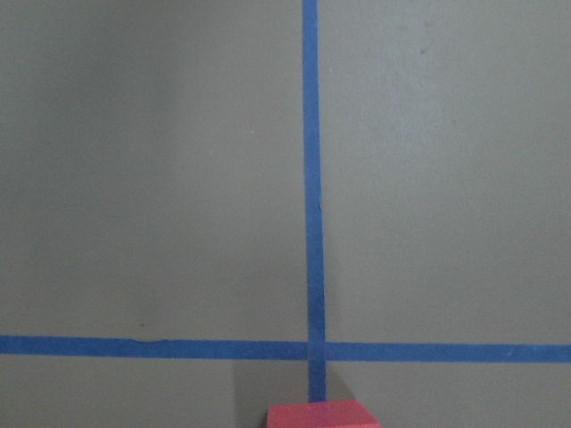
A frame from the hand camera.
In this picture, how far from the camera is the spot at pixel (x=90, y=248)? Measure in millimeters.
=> Close to 241 mm.
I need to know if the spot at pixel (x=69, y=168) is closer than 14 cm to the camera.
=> No
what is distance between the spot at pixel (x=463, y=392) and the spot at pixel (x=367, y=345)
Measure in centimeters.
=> roughly 5.8 cm
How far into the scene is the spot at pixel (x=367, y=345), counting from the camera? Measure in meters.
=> About 0.232 m.
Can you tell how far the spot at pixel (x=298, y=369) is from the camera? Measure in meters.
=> Close to 0.229 m.
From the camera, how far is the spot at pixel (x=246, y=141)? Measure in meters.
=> That's 0.255 m.
